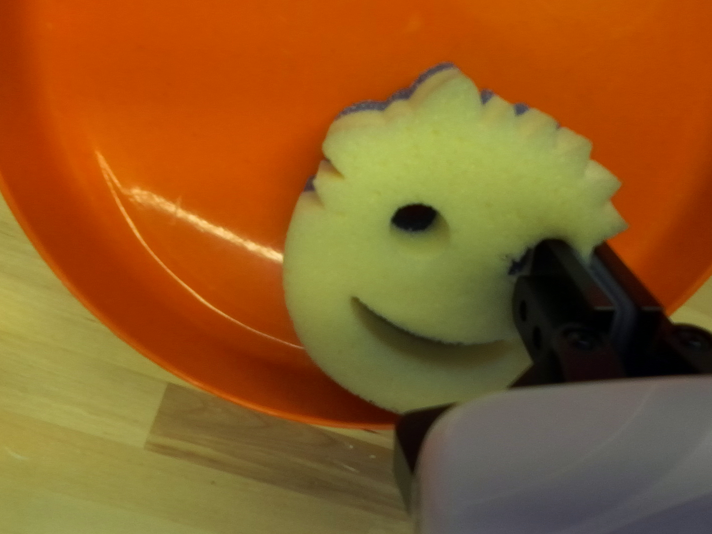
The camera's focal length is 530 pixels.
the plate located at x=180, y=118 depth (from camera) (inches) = 6.8
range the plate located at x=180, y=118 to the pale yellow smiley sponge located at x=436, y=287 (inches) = 3.9
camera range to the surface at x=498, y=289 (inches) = 6.1
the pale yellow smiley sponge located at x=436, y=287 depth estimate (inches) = 6.2
